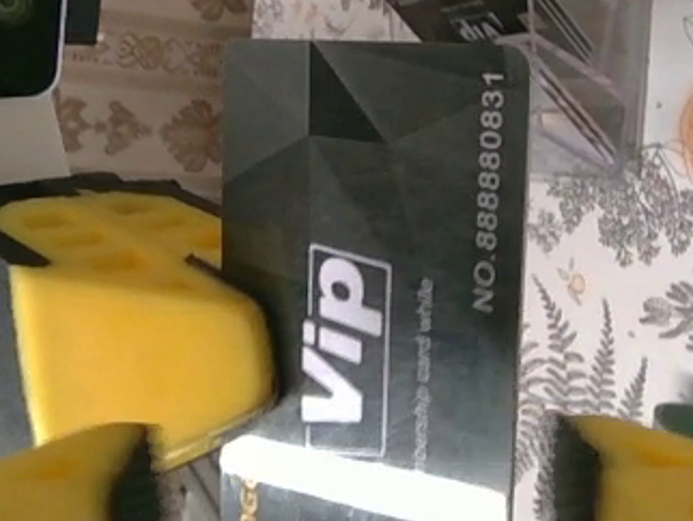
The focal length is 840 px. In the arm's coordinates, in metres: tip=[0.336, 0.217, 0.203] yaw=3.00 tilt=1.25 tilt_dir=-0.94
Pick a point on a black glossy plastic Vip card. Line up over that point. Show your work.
Black glossy plastic Vip card: at (375, 158)
Going straight down, the gripper lands at: (459, 453)
Offset right in the picture ≈ -0.001 m
Offset up in the picture ≈ 0.035 m
Picture right, in the arm's axes = (cos(yaw), sin(yaw)) = (cos(3.00), sin(3.00)) = (-0.990, 0.141)
Picture up, in the arm's axes = (-sin(yaw), cos(yaw)) = (-0.141, -0.990)
Move = offset right × picture right + offset up × picture up = -0.001 × (-0.990, 0.141) + 0.035 × (-0.141, -0.990) = (-0.004, -0.035) m
Goal = tip + move = (0.336, 0.217) + (-0.004, -0.035) = (0.332, 0.182) m
Length of the move = √((-0.004)² + (-0.035)²) = 0.035 m
Lined up before moving (within 0.02 m)? 0.035 ≥ 0.02, so no
